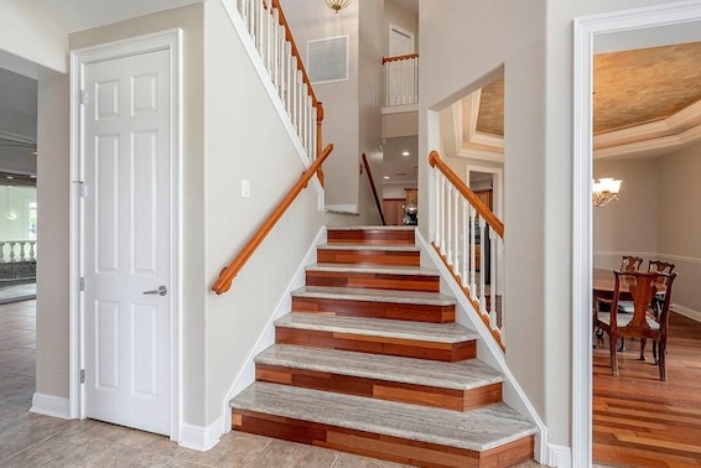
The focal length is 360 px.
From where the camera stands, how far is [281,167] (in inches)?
118

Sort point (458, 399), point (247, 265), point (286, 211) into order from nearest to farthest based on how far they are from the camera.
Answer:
point (458, 399) < point (247, 265) < point (286, 211)

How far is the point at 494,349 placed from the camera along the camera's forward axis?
2334mm

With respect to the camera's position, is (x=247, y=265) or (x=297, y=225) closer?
(x=247, y=265)

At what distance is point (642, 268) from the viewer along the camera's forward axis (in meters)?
6.06

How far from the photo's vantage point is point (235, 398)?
7.58ft

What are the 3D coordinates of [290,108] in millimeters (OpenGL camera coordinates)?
(-535, 1129, -3240)

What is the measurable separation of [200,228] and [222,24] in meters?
1.29

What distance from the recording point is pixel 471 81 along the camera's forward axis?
2608 millimetres

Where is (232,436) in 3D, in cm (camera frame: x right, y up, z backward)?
(-73, -125, -222)

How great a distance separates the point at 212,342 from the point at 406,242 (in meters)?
2.13

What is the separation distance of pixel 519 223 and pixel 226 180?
1.83 metres

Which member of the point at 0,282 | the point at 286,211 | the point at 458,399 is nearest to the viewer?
the point at 458,399

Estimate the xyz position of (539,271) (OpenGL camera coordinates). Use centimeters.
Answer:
(107, -21, -198)

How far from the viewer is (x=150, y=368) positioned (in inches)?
88.8

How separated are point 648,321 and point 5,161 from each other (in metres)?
9.10

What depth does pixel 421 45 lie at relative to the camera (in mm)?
3385

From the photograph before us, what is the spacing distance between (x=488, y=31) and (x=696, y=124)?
165 inches

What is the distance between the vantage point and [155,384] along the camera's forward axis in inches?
88.4

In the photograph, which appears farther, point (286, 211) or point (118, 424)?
point (286, 211)

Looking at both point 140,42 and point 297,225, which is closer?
point 140,42

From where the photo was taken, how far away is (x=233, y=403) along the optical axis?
2.27 meters

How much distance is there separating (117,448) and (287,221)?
1853 millimetres
